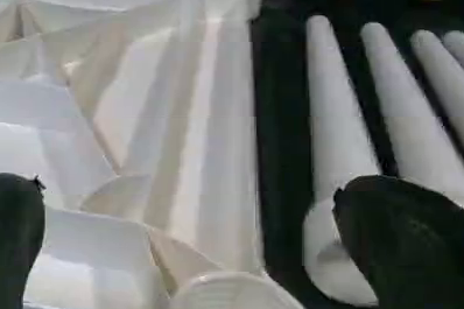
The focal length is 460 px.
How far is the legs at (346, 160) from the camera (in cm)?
28.0
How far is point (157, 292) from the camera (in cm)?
20.5
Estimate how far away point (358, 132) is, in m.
0.320
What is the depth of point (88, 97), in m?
0.379
